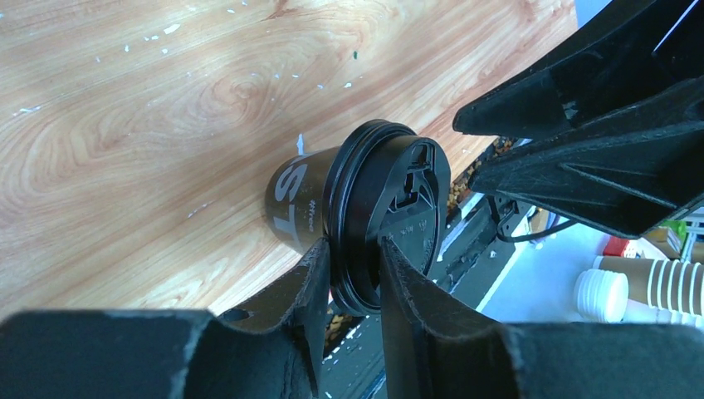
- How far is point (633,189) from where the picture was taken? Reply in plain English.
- Along the camera's viewing axis, point (633,189) is 145 millimeters out.
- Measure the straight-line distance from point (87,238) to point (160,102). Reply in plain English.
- Point (160,102) lies at a distance from point (87,238) of about 80 millimeters.
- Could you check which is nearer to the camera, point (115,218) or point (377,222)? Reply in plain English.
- Between point (115,218) and point (377,222), the one that comes first in depth is point (377,222).
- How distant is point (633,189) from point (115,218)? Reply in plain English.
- The distance from point (115,218) to point (633,189) is 244 millimeters.
